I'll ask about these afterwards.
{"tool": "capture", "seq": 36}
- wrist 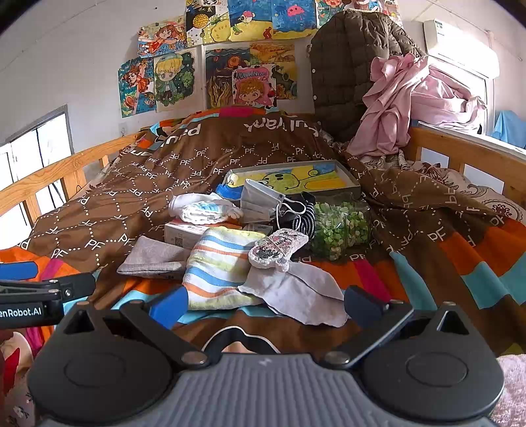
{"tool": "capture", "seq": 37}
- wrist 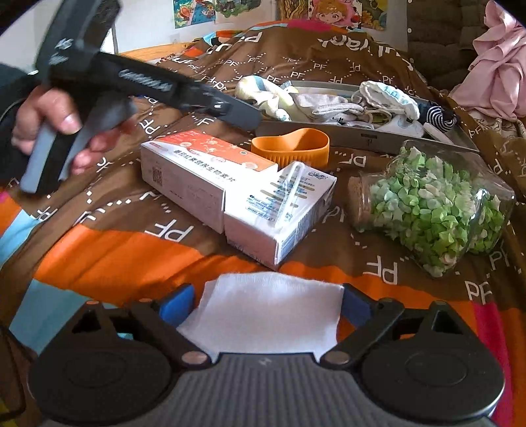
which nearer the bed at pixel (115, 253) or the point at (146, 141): bed at pixel (115, 253)
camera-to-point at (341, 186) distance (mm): 253
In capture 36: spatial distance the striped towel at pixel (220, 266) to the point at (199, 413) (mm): 294
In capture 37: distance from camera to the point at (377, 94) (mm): 335
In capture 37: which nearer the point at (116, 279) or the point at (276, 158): point at (116, 279)
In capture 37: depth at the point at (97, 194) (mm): 214
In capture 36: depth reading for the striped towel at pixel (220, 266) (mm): 327
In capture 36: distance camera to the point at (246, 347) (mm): 239
